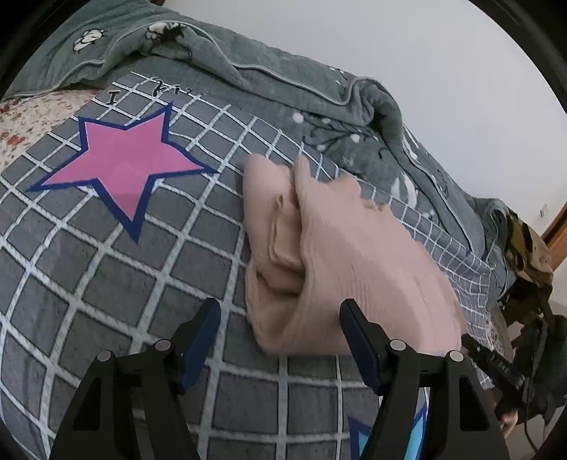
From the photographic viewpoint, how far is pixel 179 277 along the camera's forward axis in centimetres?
11.9

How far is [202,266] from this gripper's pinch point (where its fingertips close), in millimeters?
54

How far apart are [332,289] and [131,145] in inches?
8.51

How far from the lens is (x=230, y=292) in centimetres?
13.4

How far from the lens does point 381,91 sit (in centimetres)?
30.5

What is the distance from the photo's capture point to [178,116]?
20.4cm

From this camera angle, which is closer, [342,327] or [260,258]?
[342,327]

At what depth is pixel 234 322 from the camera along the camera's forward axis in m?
0.12

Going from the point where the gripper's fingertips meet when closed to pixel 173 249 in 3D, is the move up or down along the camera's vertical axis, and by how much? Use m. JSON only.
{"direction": "up", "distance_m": 0.033}

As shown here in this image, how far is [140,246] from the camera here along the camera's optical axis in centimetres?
11.5

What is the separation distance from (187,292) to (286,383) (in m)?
0.08

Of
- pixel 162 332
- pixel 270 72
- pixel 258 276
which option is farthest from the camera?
pixel 270 72

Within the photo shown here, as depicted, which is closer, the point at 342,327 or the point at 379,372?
the point at 379,372

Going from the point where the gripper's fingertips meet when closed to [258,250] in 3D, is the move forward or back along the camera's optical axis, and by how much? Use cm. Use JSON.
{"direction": "forward", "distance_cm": 2.1}

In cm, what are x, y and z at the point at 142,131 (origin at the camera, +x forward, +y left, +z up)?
(17.3, 14.5, 12.1)

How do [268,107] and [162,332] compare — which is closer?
[162,332]

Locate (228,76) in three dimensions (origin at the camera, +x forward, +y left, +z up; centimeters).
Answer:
(25.7, 8.0, 26.5)

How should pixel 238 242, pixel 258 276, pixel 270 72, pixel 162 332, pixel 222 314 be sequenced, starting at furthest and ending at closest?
1. pixel 270 72
2. pixel 238 242
3. pixel 258 276
4. pixel 222 314
5. pixel 162 332

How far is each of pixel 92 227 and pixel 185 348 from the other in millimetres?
103

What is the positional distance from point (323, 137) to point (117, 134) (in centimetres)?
31.5

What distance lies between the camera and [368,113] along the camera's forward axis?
1.105 feet

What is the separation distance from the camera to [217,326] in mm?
104

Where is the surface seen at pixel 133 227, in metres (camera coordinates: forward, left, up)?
(0.120, 0.097, 0.013)

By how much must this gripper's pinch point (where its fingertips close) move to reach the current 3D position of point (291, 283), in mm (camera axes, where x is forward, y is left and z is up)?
(8, -7, 11)

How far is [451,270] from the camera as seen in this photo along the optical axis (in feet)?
1.45

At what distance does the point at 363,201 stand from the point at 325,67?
0.32 m
